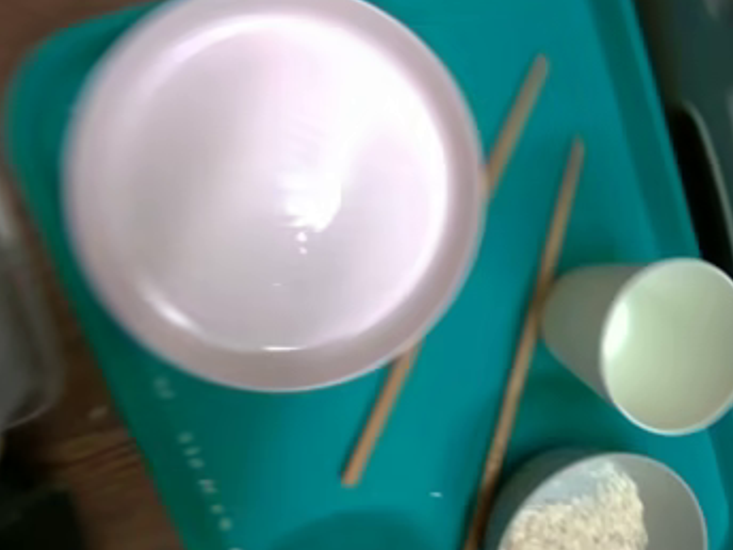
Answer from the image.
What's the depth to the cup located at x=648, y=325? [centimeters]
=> Roughly 30.5 centimetres.
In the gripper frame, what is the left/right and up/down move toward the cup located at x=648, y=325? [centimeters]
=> Move 10.5 centimetres right and 8.1 centimetres down.
